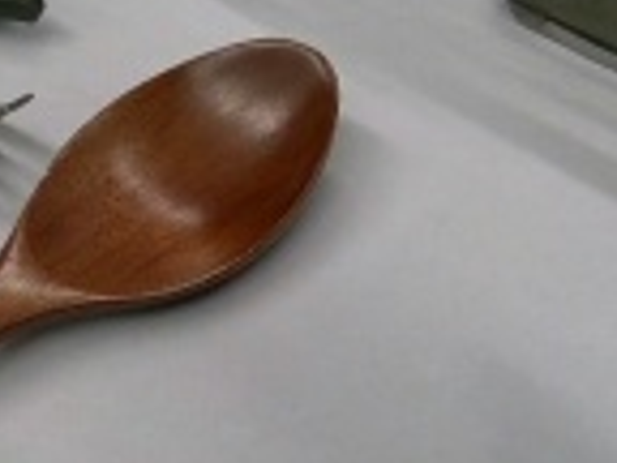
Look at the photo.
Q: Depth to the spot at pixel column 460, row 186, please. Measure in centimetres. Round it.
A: 18
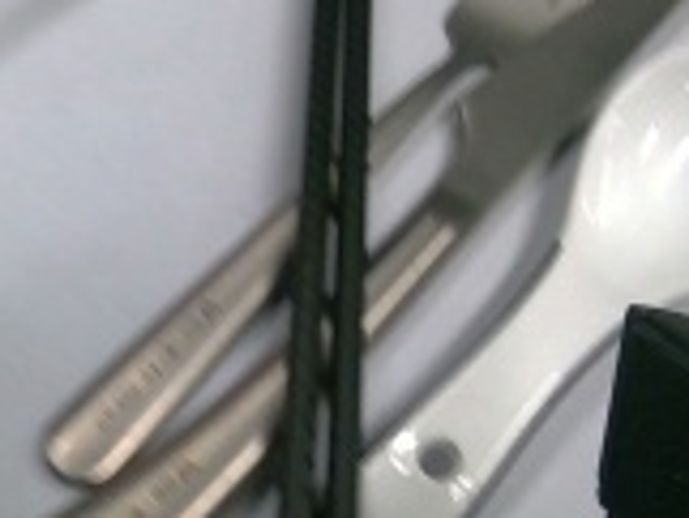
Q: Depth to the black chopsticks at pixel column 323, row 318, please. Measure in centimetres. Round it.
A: 15
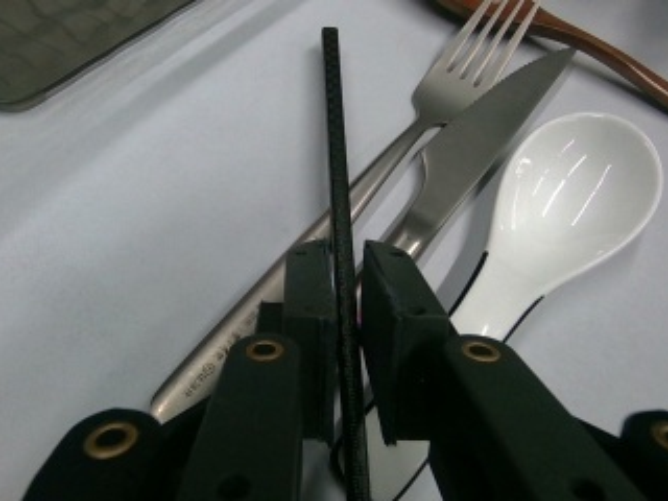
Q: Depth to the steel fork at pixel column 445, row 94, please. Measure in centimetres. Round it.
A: 17
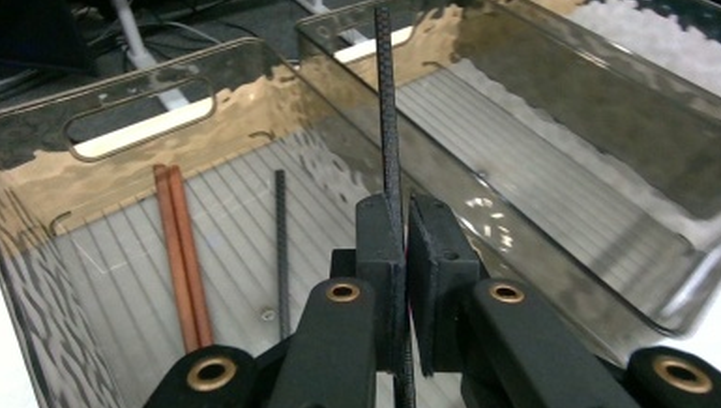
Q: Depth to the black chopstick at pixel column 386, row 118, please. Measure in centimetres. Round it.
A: 12
